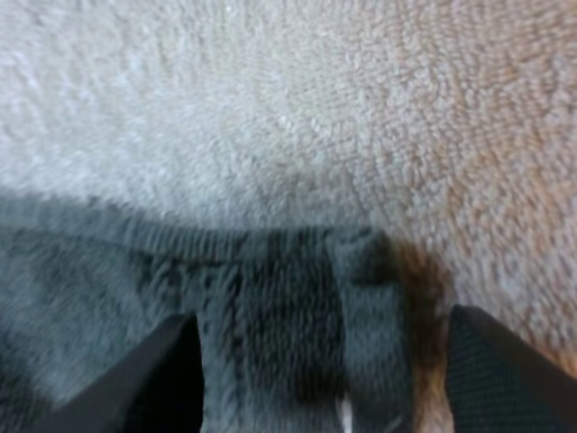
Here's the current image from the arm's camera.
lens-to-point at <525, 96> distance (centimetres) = 12.0
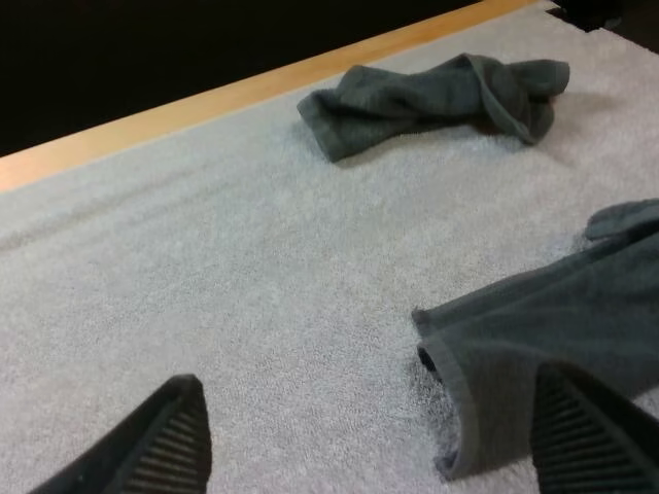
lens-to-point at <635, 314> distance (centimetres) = 44.3
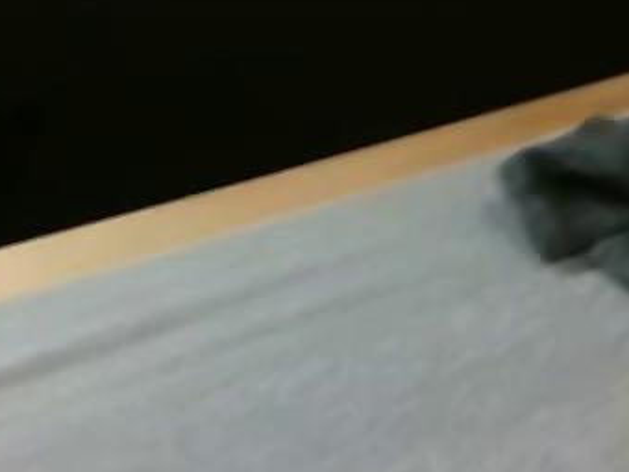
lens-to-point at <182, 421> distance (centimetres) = 58.0
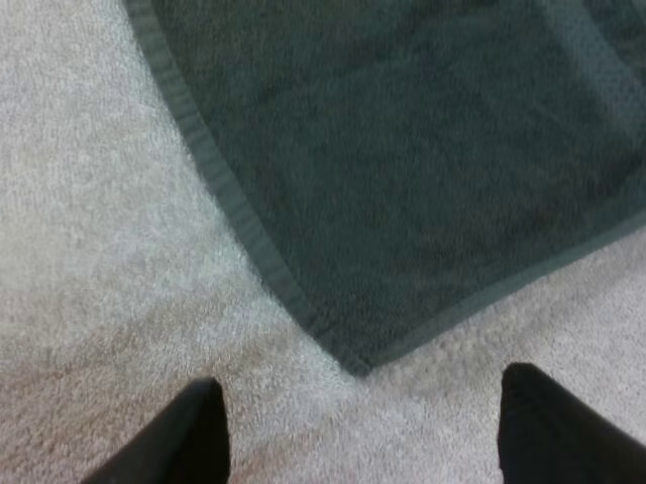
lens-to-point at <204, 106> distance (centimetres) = 31.0
